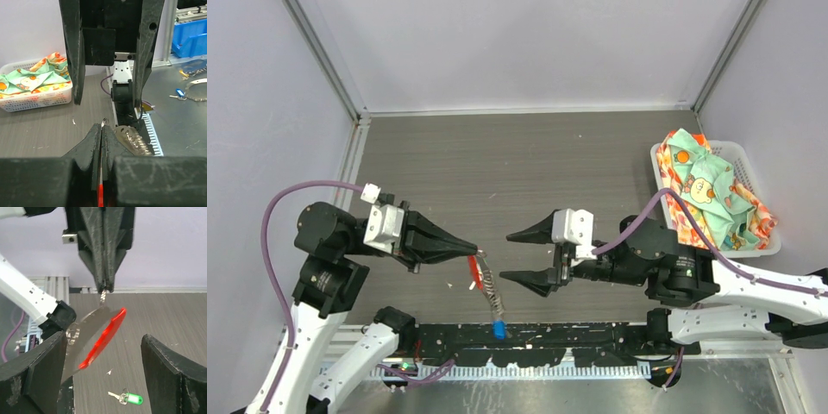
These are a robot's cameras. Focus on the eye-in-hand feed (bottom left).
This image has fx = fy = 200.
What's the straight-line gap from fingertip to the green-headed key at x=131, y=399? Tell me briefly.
The straight-line distance between the gripper tips and the green-headed key at x=131, y=399 is 41.9 cm.
